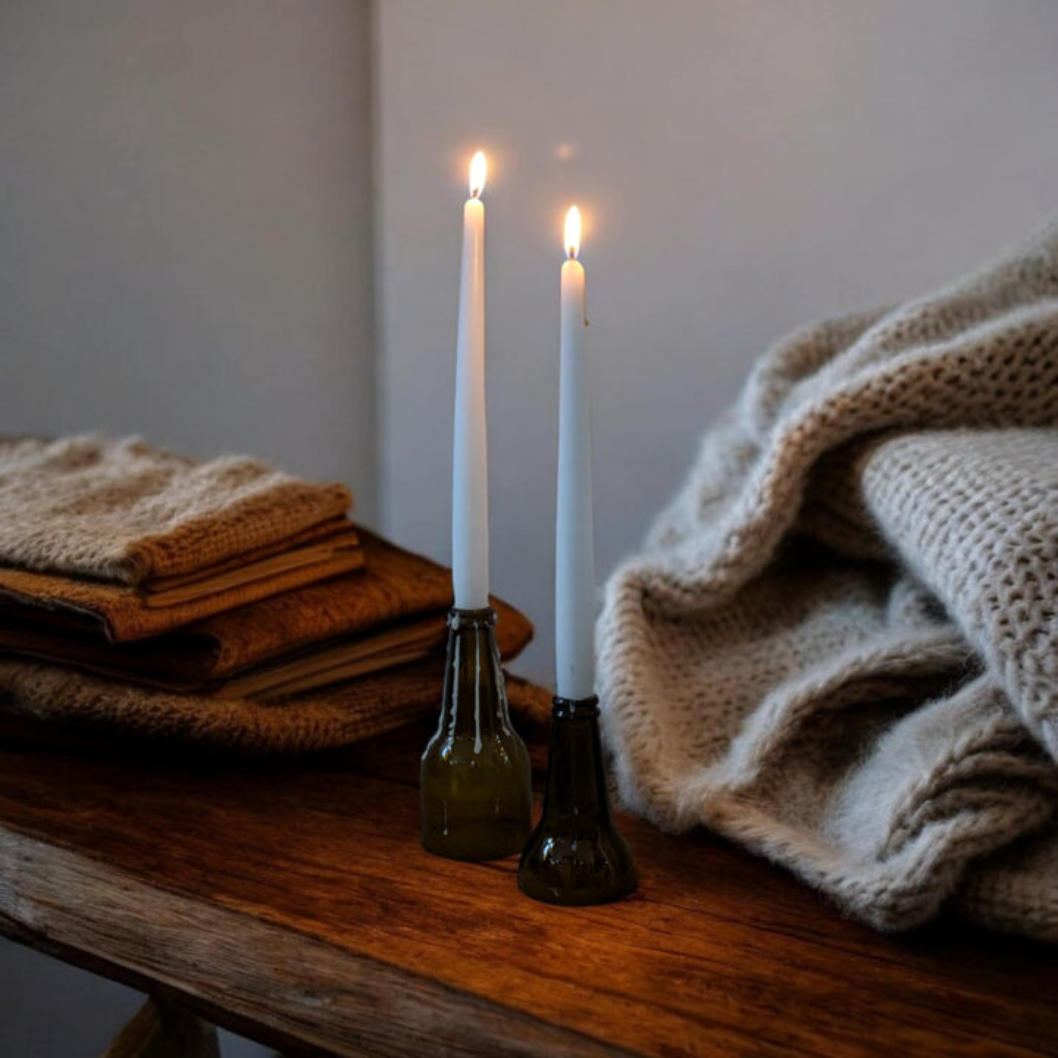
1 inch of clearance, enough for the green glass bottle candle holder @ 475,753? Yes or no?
No
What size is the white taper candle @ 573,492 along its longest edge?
Maybe 9.7 inches.
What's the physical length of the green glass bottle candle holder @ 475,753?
Around 5.3 inches long.
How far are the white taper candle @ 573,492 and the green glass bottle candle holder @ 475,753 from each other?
My estimate is 6.8 inches.
